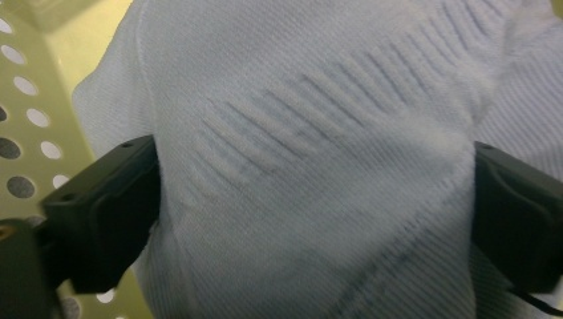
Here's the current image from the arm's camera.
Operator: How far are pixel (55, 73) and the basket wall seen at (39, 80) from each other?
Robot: 1.1 centimetres
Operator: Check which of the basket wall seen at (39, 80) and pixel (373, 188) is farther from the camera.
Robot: the basket wall seen at (39, 80)
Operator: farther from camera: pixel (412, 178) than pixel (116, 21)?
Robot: nope
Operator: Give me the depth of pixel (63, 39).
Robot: 14.7 centimetres
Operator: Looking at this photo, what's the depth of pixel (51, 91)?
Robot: 13.4 centimetres
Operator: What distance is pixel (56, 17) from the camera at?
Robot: 14.8 centimetres
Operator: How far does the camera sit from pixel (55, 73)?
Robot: 14.1 centimetres
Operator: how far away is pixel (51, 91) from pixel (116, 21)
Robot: 4.6 centimetres
